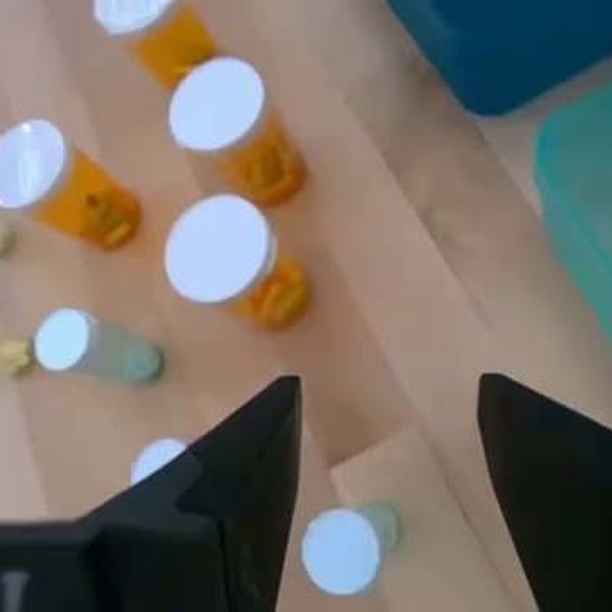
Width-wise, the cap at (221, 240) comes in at 4 cm.
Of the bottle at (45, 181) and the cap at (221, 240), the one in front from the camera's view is the cap.
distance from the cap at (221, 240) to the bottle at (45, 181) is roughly 10 cm
